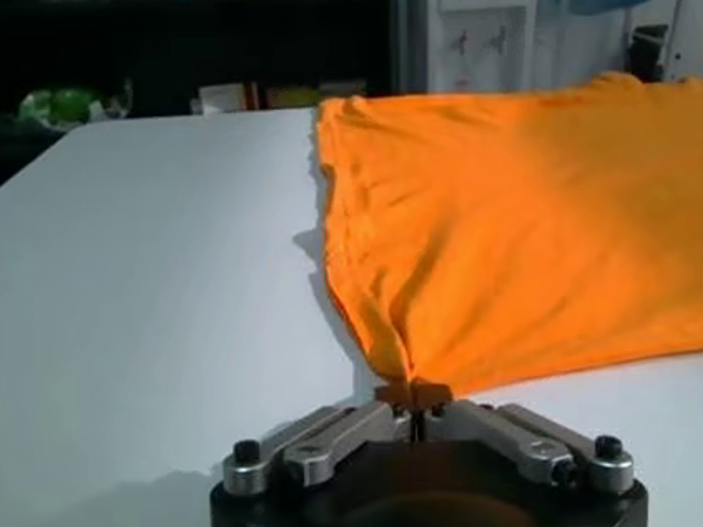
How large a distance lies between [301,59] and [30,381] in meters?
1.66

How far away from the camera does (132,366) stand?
0.26 m

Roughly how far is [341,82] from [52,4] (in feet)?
2.68

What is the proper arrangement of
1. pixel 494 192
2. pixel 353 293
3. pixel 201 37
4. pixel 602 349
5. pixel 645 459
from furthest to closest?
pixel 201 37 > pixel 494 192 > pixel 353 293 > pixel 602 349 > pixel 645 459

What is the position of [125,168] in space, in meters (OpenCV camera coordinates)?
(-0.195, -0.082, 0.484)

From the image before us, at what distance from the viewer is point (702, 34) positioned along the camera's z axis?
1823mm

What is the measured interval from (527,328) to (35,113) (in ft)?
5.62

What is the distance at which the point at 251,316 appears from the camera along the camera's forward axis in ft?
0.94

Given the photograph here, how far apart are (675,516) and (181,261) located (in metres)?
0.28

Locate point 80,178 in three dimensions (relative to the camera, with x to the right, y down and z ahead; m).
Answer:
(-0.227, -0.071, 0.471)

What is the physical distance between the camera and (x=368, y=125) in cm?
52.1

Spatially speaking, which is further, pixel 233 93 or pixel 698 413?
pixel 233 93

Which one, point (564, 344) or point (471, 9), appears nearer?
point (564, 344)

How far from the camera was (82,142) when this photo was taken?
55.6 cm

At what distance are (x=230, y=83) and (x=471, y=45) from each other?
755 mm

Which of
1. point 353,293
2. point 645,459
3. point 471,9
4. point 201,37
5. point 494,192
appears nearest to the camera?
point 645,459

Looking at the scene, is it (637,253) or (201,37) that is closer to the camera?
(637,253)

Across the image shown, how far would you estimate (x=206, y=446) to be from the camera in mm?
215

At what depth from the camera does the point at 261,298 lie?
29.9 centimetres

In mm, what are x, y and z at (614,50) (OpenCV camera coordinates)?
(915, -739, 1834)

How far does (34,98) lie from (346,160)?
1.52m

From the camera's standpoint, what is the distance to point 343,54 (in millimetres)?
1753

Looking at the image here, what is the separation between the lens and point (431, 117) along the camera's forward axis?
54.2 centimetres
